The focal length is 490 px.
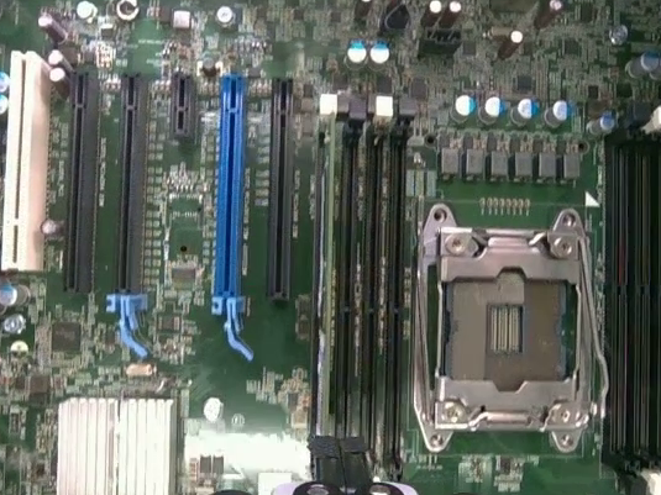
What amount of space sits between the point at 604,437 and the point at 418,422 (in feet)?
0.265

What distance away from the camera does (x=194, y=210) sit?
20.2 cm

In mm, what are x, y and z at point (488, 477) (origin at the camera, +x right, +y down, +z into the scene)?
(67, 97, 201)

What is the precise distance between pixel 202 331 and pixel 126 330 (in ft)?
0.098

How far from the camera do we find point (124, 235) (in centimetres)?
19.5

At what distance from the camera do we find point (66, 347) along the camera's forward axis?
0.633 feet

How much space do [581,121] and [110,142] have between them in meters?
0.202

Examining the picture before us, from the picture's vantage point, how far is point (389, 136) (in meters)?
0.205

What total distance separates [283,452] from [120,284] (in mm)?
96

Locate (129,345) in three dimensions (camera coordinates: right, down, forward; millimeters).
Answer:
(-77, 37, 181)

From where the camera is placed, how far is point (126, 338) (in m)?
0.181

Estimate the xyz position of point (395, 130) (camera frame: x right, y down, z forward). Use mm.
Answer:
(26, -47, 199)

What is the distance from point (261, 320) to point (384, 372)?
5.6cm

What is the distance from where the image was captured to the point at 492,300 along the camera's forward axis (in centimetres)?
20.4

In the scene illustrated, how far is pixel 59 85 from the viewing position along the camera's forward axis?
19.5 centimetres

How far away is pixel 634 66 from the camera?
0.216 metres

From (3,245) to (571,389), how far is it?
0.236 meters

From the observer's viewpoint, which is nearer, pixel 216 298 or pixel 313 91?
pixel 216 298

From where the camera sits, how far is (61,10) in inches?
8.07
